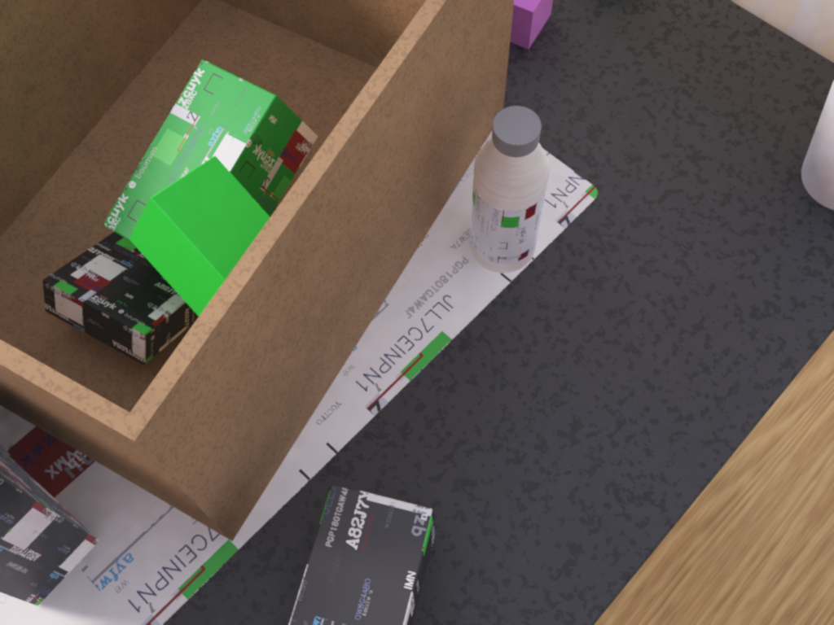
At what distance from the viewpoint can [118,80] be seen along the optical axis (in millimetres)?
769

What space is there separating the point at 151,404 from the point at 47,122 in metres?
0.377

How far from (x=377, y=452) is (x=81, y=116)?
1.199 ft

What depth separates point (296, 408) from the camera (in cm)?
61.7

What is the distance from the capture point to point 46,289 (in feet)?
2.110

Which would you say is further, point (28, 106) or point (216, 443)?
point (28, 106)

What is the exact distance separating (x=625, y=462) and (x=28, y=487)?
384 millimetres

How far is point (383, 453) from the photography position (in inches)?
25.43

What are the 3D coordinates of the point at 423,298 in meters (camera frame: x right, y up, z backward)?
(0.005, 0.011, -0.696)

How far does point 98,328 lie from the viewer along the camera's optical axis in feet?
2.100

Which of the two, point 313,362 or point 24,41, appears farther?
point 24,41

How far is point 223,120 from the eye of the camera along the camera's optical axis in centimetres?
61.1

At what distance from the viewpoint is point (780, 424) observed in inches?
62.27

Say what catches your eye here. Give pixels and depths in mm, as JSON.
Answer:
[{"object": "bottle", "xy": [509, 192], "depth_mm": 606}, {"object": "box", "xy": [118, 299], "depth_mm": 640}]

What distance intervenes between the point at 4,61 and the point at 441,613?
48.0 centimetres

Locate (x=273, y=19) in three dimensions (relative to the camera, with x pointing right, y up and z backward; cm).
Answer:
(-12.4, 25.4, -80.5)

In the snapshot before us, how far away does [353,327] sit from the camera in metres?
0.655

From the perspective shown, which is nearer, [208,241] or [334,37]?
[208,241]
